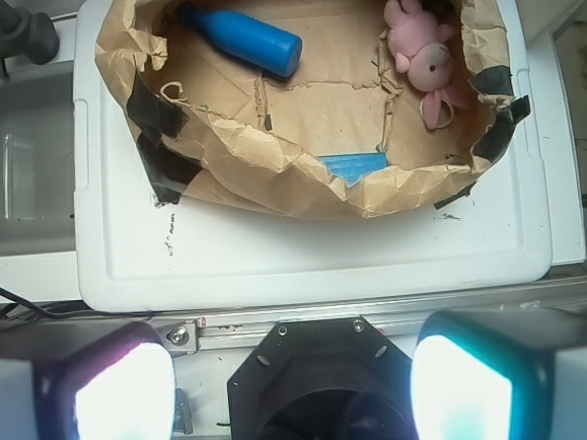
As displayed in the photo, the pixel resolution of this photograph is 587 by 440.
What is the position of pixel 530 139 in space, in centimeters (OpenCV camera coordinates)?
(22.2, -7.5, 30.5)

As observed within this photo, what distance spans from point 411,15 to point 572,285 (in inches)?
11.19

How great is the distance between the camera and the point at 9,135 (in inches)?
11.95

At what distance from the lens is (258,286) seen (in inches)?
11.46

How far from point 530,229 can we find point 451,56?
6.67 inches

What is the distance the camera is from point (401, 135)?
0.965 ft

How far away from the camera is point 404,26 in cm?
27.7

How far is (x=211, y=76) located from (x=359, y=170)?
6.22 inches

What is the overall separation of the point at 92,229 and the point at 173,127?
15.5 cm

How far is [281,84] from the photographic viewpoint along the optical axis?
297 millimetres

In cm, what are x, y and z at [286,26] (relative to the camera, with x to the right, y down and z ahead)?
(-0.6, -17.7, 30.2)

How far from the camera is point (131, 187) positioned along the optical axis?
0.966 ft

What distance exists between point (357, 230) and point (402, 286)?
0.206 feet

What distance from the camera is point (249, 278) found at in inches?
11.47

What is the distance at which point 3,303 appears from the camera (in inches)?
11.32

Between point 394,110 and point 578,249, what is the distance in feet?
0.714

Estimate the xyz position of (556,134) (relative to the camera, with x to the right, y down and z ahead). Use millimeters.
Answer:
(250, -82, 307)

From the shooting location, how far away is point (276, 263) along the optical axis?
0.961ft
